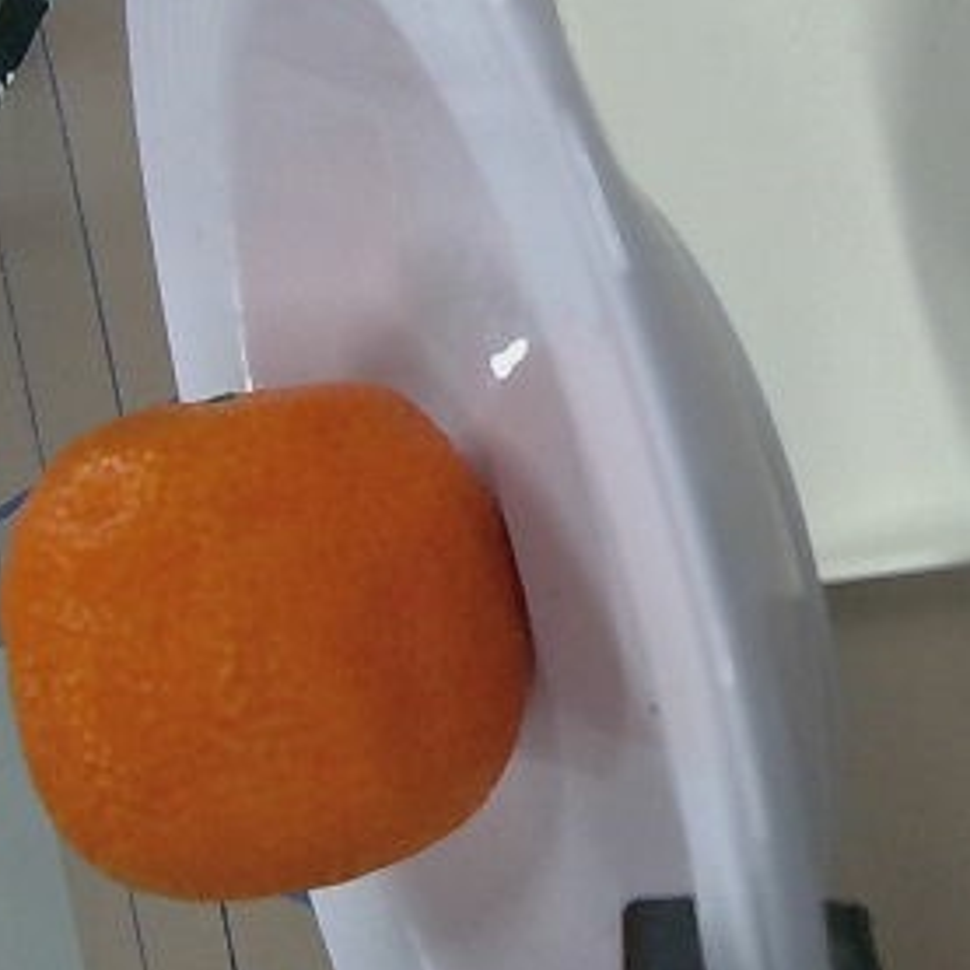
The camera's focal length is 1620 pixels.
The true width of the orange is 0.065 metres.
